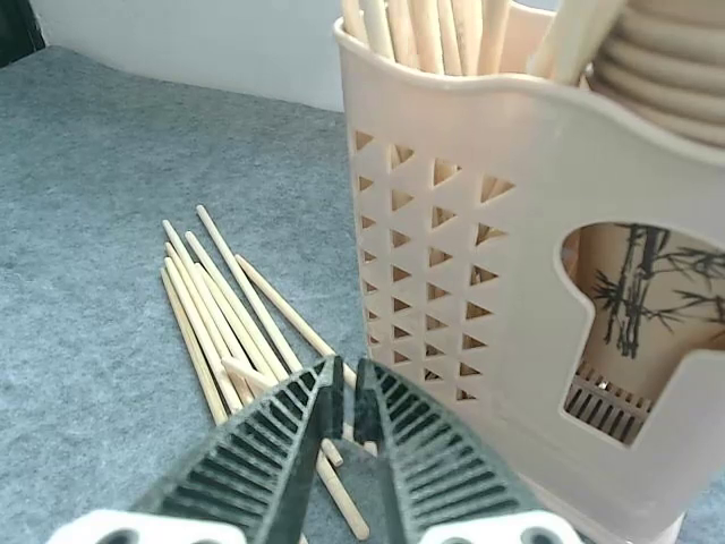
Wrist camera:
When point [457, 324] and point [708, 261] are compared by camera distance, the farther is point [457, 324].
